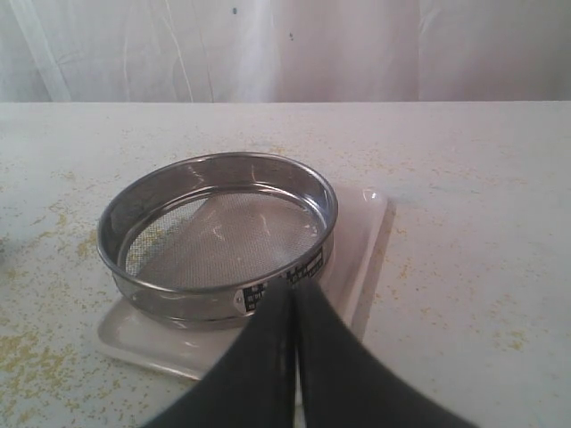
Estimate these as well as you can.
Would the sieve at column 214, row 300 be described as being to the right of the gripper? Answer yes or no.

no

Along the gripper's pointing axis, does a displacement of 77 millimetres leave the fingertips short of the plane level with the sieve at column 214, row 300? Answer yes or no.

yes

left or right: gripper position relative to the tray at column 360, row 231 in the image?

left

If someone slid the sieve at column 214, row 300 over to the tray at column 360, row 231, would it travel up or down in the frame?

up

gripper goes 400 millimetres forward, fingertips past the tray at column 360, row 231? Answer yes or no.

yes

